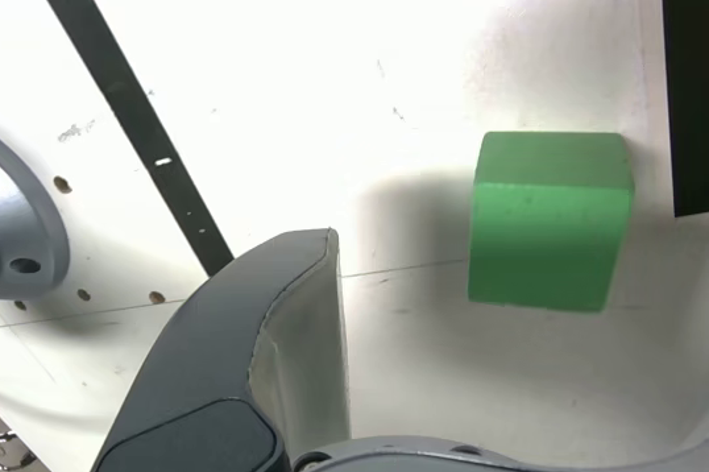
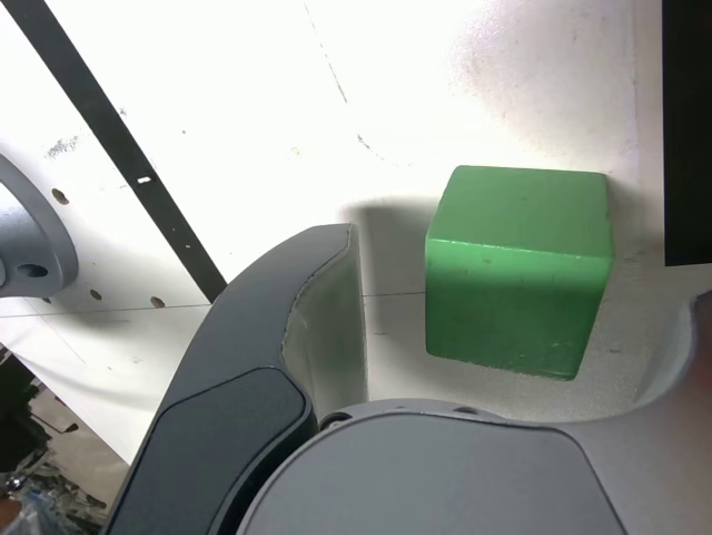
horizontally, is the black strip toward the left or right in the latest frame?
right
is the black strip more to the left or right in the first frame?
left
